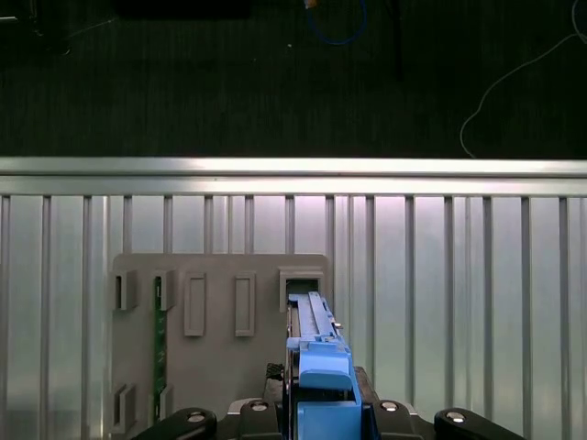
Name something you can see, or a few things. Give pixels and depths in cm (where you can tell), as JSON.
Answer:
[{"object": "grey holder block", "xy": [221, 368], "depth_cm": 34.2}, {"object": "disk", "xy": [314, 344]}, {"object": "green memory stick", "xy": [158, 348], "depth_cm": 32.7}]

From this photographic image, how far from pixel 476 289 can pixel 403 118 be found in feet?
3.105

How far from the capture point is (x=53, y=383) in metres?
0.348

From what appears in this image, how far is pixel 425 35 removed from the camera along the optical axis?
1.205 metres

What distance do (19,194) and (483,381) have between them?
1.624 feet

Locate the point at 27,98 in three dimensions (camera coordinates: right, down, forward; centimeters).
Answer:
(-86.7, -41.1, 116.9)

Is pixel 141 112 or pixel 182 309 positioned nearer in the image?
pixel 182 309

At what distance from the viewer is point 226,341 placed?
342mm

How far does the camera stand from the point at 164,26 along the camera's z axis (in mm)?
1184

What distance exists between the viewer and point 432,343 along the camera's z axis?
0.360m

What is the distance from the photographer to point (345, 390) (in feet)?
0.375

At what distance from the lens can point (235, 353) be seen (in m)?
0.342

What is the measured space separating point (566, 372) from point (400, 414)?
370 millimetres

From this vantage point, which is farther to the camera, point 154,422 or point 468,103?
point 468,103

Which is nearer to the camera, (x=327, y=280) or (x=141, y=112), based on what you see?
(x=327, y=280)

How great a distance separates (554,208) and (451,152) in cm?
89.7

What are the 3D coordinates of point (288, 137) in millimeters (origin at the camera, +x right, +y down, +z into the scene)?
(-18, -285, 1183)

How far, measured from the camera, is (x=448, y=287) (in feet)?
1.187
